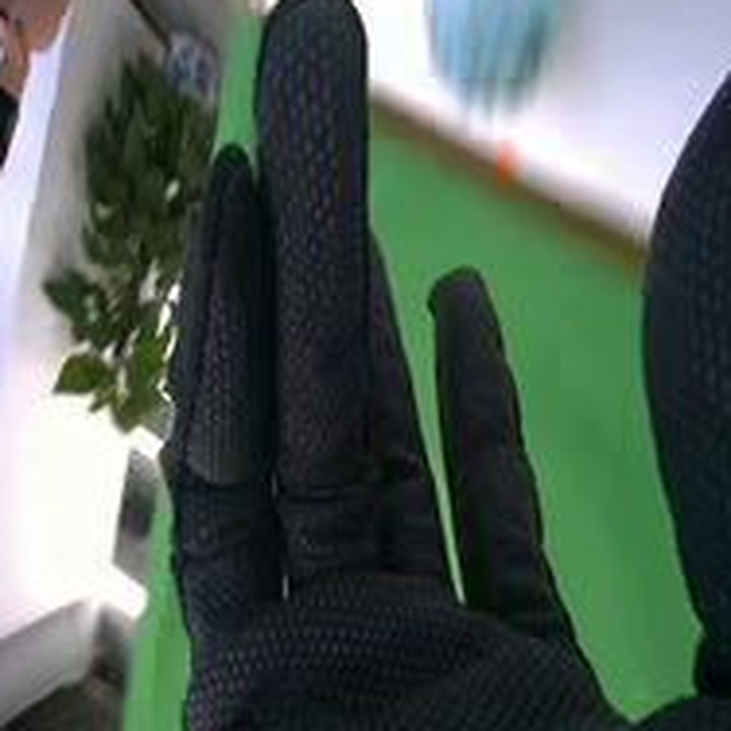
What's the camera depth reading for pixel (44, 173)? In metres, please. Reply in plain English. Roughly 2.39 metres.
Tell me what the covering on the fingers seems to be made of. It seems to be made of a textured, mesh-like fabric.
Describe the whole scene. A black, textured glove-like hand with its fingers extended fills much of the view, over a bright green surface. A leafy plant stands on the left beside pale, brightly lit areas. At the top right is a blurry white area with a light blue shape and a small orange spot.
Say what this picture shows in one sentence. It shows a close view of a black, glove-like hand in front of a green surface, with a leafy plant in the background.
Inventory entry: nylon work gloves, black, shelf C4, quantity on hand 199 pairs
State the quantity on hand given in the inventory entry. The quantity on hand is 199 pairs.
